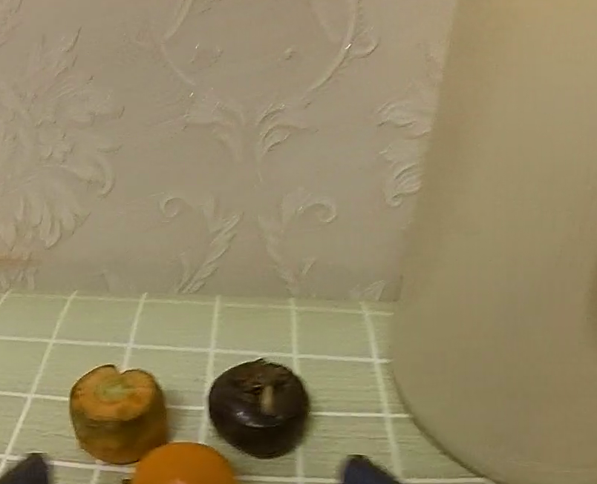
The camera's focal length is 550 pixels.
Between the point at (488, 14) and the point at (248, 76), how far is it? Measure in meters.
0.124m.
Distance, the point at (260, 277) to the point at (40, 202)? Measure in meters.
0.123m.
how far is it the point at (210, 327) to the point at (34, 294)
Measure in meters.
0.099m.
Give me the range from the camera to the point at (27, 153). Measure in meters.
0.256m.
